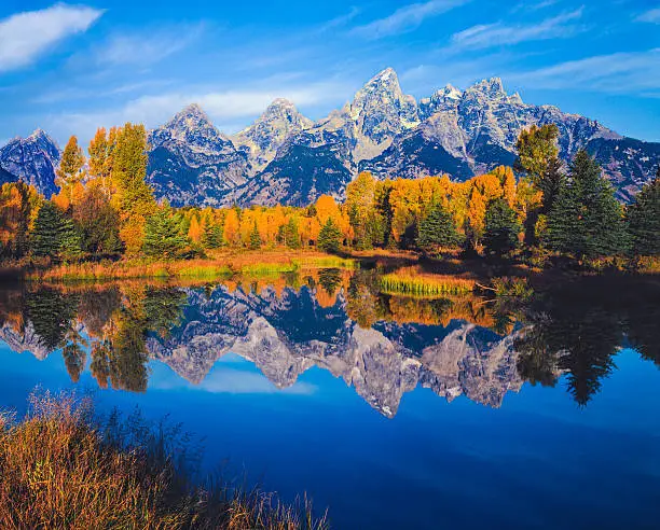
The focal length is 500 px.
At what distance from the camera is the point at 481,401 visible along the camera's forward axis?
13.7 meters

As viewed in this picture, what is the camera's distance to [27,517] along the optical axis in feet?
16.4

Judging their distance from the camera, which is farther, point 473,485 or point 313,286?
point 313,286

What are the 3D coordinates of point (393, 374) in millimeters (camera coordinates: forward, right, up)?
(16234, 2041, -3542)

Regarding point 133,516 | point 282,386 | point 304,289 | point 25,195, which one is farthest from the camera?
point 25,195

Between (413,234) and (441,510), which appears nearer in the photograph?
(441,510)

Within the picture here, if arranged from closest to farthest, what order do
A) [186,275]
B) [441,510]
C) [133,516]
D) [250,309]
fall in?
[133,516]
[441,510]
[250,309]
[186,275]

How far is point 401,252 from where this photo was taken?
242 feet

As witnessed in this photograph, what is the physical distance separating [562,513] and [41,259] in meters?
52.0

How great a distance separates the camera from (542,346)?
1886cm

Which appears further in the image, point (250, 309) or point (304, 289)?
point (304, 289)

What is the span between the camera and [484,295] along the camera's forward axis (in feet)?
113

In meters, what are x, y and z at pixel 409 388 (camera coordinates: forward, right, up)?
(15.01, 2.37, -3.69)

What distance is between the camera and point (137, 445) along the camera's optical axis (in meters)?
9.26

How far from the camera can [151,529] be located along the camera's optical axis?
523cm

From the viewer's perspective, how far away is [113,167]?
5700 cm

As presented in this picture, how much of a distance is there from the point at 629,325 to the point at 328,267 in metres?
45.9

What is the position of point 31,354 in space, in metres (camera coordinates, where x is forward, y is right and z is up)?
(18.72, -11.13, -3.36)

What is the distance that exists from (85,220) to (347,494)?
52868mm

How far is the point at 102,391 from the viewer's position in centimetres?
1382

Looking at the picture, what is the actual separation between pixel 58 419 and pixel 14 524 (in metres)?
3.41

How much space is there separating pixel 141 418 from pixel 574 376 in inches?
482

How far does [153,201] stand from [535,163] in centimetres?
4249
